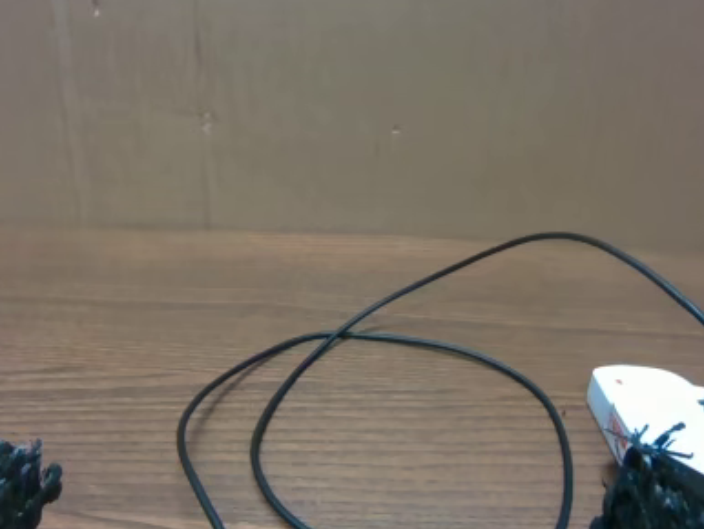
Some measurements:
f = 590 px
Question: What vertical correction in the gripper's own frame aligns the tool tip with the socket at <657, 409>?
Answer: down: 139 mm

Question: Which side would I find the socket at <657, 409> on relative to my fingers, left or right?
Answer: right

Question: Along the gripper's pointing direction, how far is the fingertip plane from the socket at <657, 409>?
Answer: approx. 187 mm

